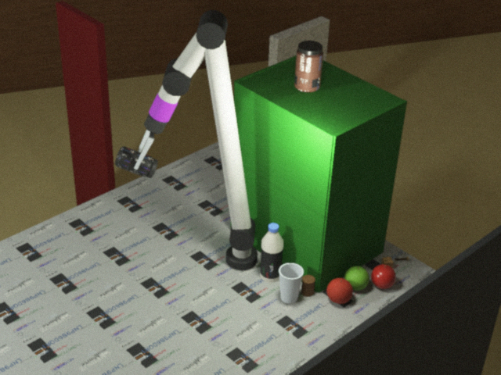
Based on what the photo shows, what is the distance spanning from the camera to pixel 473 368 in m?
2.681

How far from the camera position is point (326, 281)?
261.9 centimetres

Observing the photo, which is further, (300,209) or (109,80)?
(109,80)

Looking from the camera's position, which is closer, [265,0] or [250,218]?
[250,218]

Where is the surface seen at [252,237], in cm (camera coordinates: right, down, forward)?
(0.6, 15.1, 262.0)

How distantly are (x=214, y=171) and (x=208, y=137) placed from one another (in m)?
1.978

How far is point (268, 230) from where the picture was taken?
268.8 centimetres

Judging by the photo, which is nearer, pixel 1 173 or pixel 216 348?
pixel 216 348

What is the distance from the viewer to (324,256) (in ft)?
8.336

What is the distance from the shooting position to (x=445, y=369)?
8.241 feet

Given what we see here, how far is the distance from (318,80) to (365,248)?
0.566 m

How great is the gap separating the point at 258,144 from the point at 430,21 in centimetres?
398.3

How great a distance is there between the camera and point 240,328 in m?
2.485

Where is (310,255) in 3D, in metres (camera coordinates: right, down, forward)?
(0.178, 0.202, 2.571)

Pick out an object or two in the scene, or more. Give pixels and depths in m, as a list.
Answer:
- cup (290, 282): 2.517 m
- jar (131, 159): 2.501 m

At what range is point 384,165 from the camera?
254.1 cm

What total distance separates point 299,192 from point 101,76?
152.2 centimetres

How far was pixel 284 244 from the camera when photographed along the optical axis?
104.35 inches
